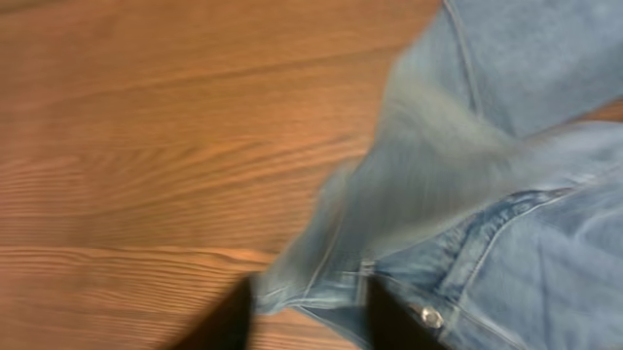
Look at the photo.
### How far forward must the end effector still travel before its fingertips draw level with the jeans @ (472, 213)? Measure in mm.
About 177mm

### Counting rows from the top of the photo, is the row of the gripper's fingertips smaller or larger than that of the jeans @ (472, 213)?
Larger

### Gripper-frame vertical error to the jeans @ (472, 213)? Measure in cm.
Down by 8.2cm

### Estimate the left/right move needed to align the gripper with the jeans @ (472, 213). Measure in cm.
Right by 15.0cm

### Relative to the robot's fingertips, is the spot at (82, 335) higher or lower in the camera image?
Lower

